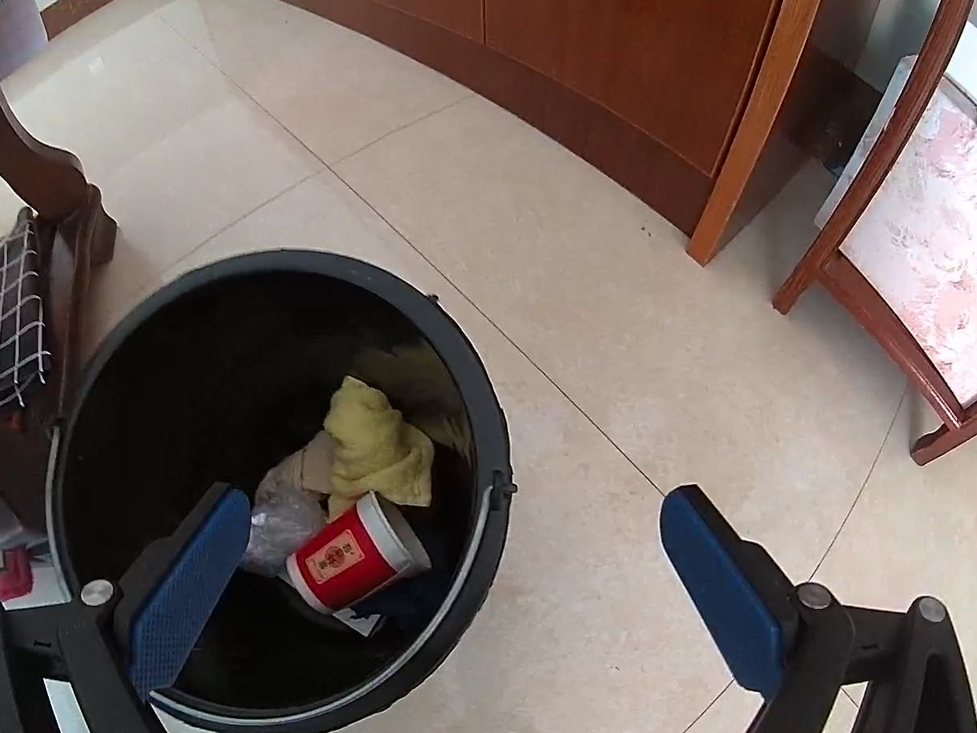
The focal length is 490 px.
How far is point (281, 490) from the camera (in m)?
0.356
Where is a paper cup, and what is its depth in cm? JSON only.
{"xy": [370, 547], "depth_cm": 28.7}
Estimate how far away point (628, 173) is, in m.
0.580
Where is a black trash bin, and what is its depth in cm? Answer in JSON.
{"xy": [219, 376], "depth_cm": 31.4}
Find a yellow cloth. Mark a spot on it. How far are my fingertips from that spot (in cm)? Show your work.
Where the fingertips would meet: at (457, 481), depth: about 12.9 cm
Yellow cloth: at (379, 452), depth: about 32.7 cm
Ahead = object depth - fingertip depth = 32.7 - 12.9 = 19.8 cm
Right of the fingertips: about -5.2 cm
Down from the fingertips: about 3.6 cm
Straight-line distance = sqrt(ahead^2 + right^2 + down^2) = sqrt(19.8^2 + (-5.2)^2 + 3.6^2) = 20.8 cm
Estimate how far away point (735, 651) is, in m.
0.065
